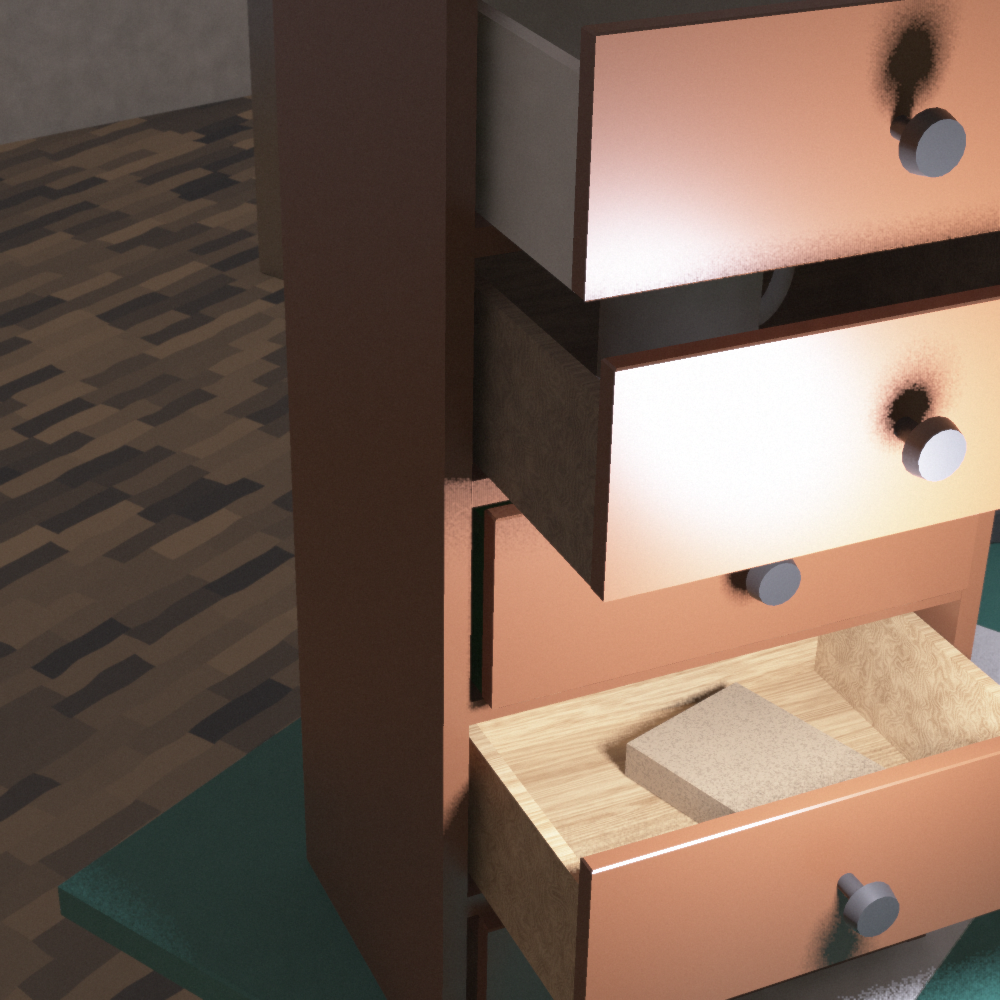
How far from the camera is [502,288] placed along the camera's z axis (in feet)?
3.22

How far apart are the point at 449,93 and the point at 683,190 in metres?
0.11

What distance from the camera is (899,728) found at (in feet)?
3.69

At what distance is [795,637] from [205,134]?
3.88 meters

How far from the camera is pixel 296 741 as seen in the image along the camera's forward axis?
53.84 inches

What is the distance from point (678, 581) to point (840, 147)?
189mm

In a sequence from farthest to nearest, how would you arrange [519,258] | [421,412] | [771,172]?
1. [519,258]
2. [421,412]
3. [771,172]

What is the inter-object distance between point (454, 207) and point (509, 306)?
53mm

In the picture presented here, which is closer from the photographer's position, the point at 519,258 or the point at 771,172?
the point at 771,172

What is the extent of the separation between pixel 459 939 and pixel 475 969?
3.6 cm

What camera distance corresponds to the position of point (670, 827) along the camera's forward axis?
3.501 ft

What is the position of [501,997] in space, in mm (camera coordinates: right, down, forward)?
(1, 266, 1047)

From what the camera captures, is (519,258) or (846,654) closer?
(519,258)

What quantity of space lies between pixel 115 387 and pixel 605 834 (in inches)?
101.34

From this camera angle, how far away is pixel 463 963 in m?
1.04

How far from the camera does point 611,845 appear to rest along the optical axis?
1053mm

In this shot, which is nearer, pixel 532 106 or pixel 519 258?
pixel 532 106

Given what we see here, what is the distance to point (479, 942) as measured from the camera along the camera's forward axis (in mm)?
1036

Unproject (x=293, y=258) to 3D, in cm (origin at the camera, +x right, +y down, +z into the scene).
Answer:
(-10.9, -12.8, 103.4)

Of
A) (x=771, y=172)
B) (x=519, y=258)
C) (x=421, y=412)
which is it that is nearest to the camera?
(x=771, y=172)

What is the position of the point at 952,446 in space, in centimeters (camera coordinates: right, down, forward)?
(18.7, -2.2, 81.0)

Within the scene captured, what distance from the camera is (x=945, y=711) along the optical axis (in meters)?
1.08

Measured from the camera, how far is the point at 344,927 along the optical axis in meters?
1.20
